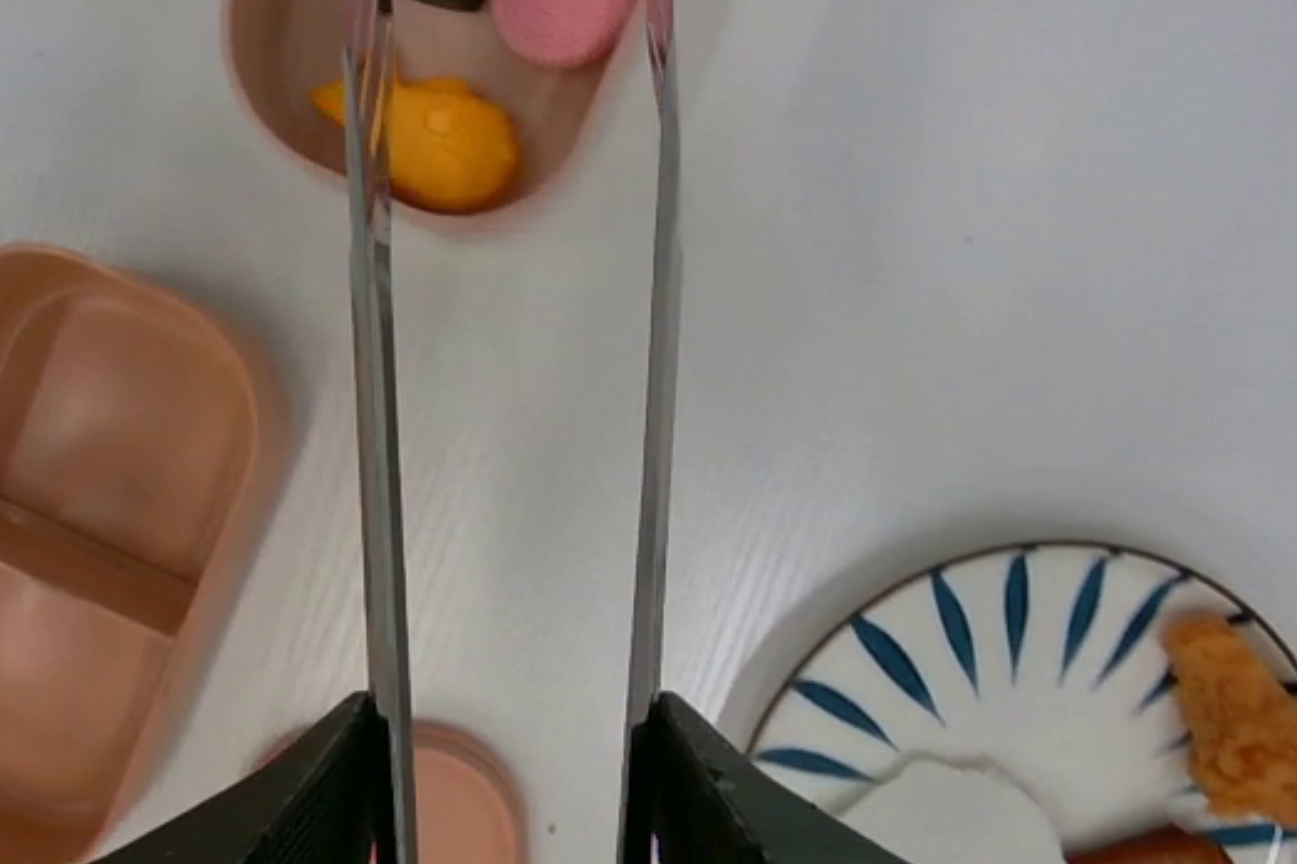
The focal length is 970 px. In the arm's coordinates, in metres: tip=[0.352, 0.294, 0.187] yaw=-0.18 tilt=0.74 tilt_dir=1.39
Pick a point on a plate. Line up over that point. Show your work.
Plate: at (1016, 662)
Where the gripper would land: (515, 566)
Gap right in the picture ~ 0.165 m
Gap up in the picture ~ -0.031 m
Picture right, in the arm's axes = (cos(yaw), sin(yaw)) = (cos(-0.18), sin(-0.18)) = (0.984, -0.179)
Picture up, in the arm's axes = (-sin(yaw), cos(yaw)) = (0.179, 0.984)
Move = gap right * picture right + gap up * picture up = 0.165 * (0.984, -0.179) + (-0.031) * (0.179, 0.984) = (0.157, -0.060) m
New position = tip + move = (0.352, 0.294) + (0.157, -0.060) = (0.509, 0.234) m
Length of the move = sqrt(0.157**2 + (-0.060)**2) = 0.168 m
Lined up already (within 0.02 m)? 0.168 >= 0.02, so no
